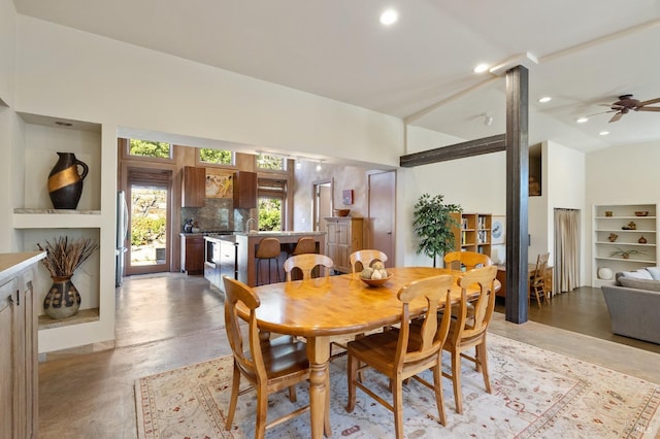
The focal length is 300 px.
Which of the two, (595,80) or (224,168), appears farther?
(224,168)

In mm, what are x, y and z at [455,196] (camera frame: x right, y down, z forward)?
(2537, -470, 6035)

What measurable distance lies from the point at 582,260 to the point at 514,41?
6.52 m

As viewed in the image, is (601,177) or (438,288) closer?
(438,288)

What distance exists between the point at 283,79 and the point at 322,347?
3320 mm

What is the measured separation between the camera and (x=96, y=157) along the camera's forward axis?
9.96ft

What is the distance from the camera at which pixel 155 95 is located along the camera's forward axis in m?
3.07

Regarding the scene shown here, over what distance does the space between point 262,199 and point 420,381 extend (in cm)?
730

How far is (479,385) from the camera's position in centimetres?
220

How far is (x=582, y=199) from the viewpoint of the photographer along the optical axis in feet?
23.6

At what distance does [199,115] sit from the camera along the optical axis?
3314 millimetres

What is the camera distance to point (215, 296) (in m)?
4.84

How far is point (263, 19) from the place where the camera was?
2.62 m

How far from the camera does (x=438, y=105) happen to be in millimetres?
4484

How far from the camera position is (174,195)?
7.11m

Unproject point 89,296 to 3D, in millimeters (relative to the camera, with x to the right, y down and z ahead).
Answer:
(-2430, 775, 3008)

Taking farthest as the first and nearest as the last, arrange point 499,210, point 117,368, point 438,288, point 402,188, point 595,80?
1. point 499,210
2. point 402,188
3. point 595,80
4. point 117,368
5. point 438,288

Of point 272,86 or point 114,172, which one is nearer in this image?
point 114,172

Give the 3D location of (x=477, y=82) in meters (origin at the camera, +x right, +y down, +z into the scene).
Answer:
(1.88, -1.74, 3.79)

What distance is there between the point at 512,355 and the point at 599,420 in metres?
0.87

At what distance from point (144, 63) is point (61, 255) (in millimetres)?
2017

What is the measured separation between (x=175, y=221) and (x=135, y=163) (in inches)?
59.6

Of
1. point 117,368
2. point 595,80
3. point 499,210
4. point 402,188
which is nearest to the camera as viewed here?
point 117,368
